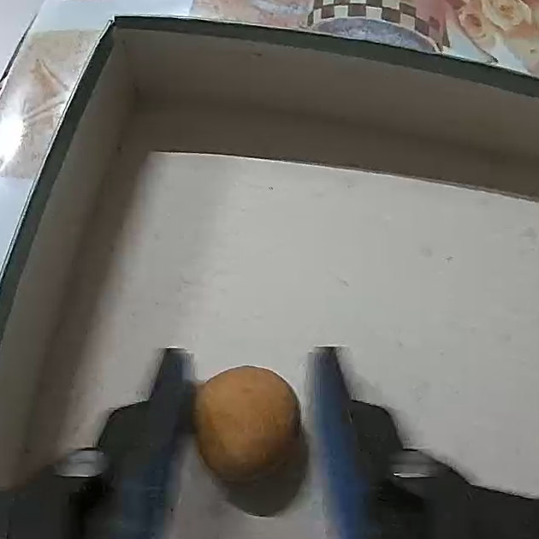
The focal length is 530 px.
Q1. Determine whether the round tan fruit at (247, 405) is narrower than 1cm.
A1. no

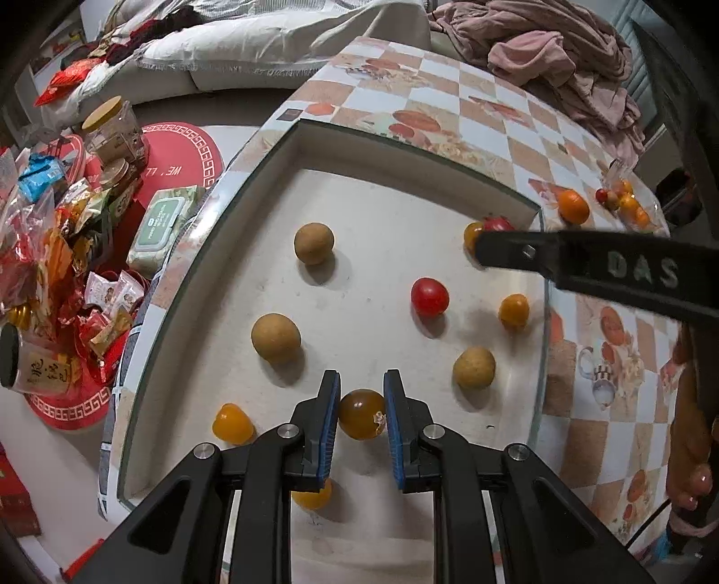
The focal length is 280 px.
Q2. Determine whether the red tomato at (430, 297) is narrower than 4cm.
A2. yes

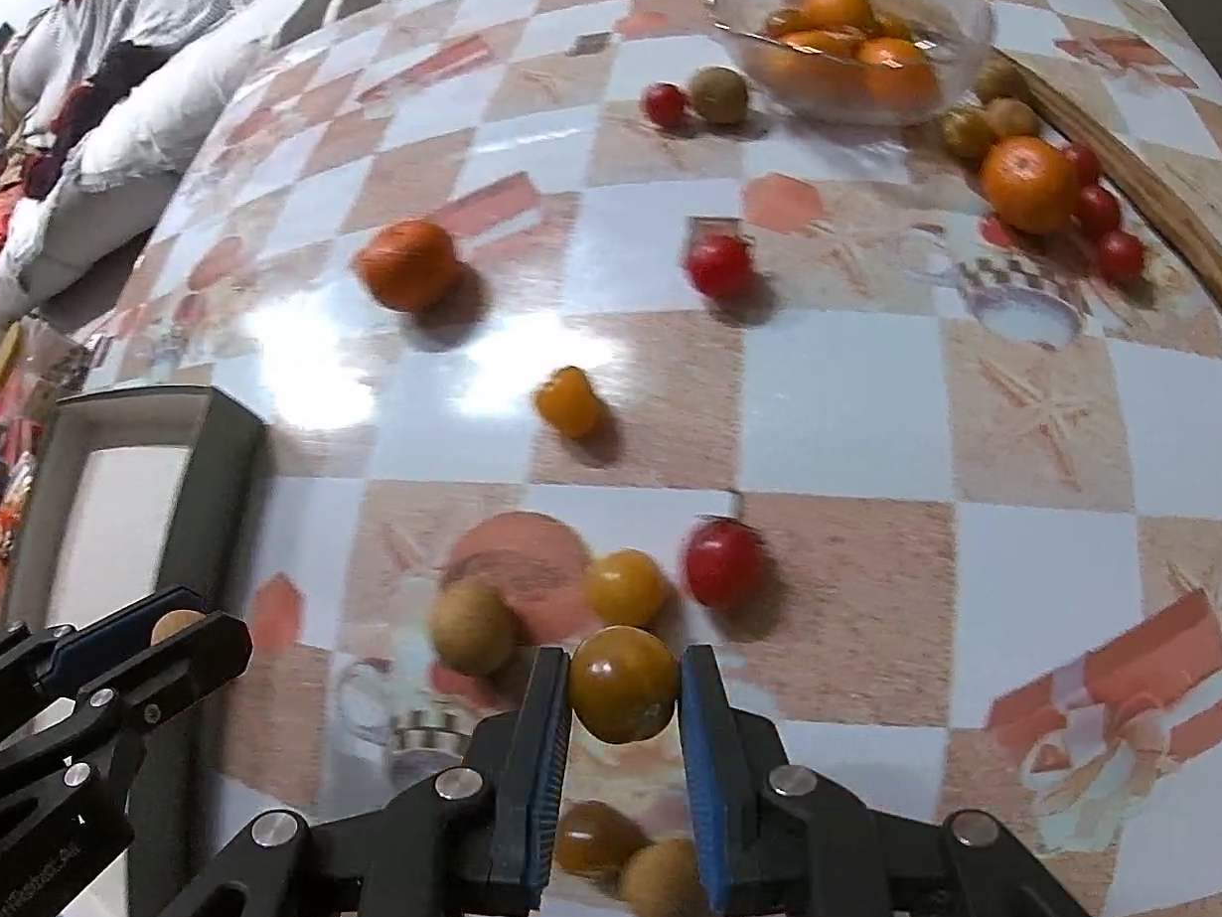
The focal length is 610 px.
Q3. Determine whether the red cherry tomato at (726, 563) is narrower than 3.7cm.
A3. yes

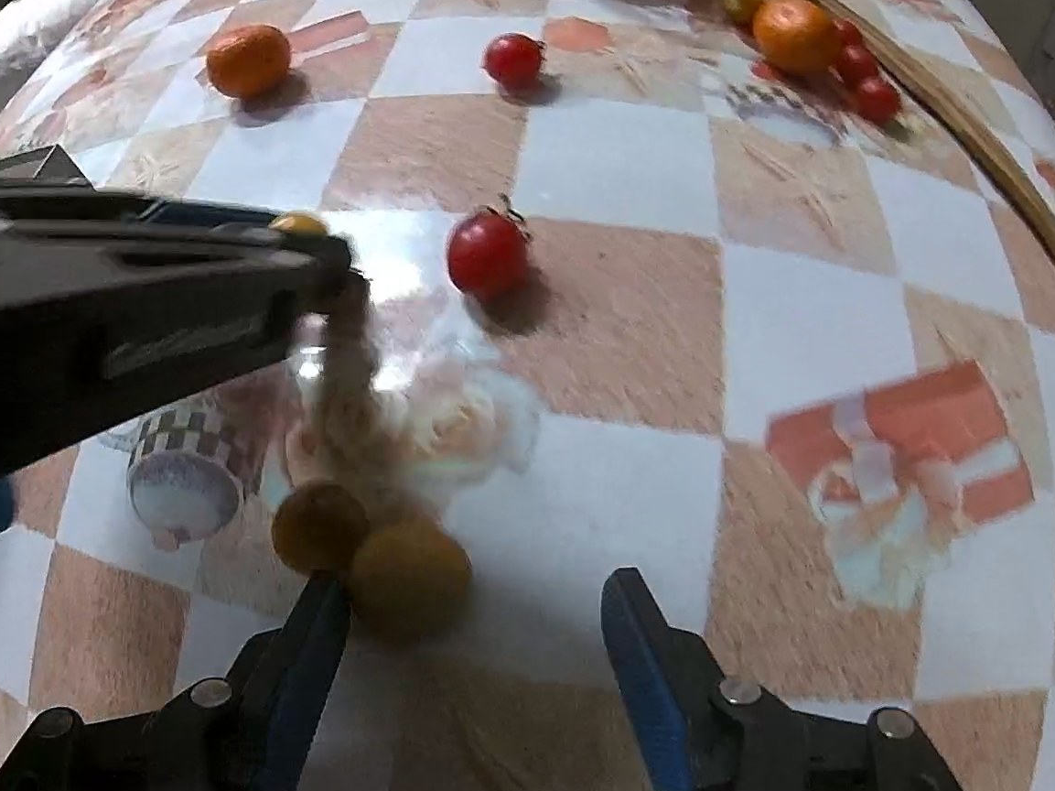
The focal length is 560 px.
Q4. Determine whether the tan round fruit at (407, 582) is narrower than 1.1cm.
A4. no

